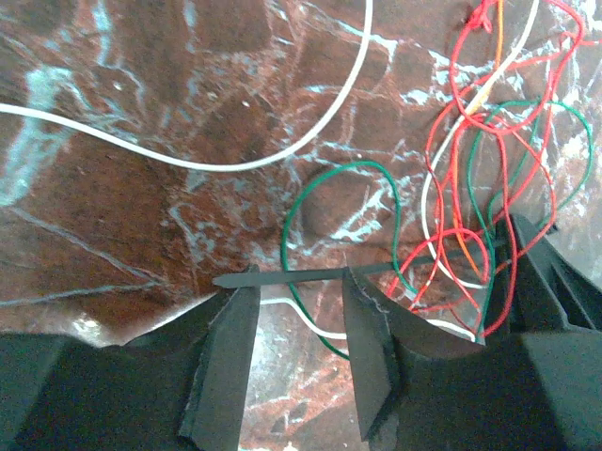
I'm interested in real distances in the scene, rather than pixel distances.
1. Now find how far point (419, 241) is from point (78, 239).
16.2 centimeters
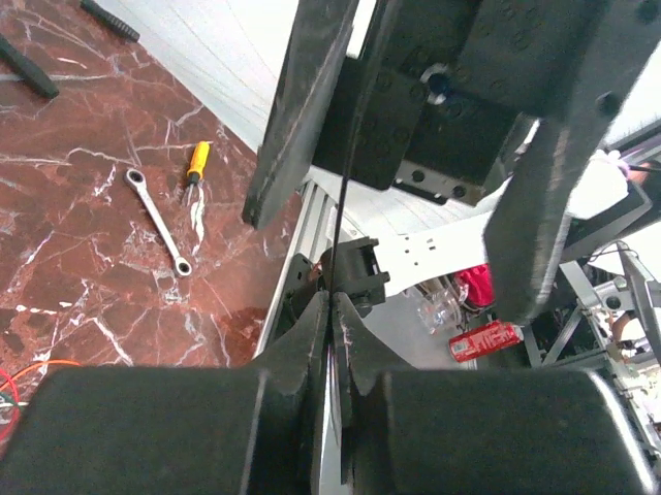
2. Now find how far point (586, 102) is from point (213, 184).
49.8 centimeters
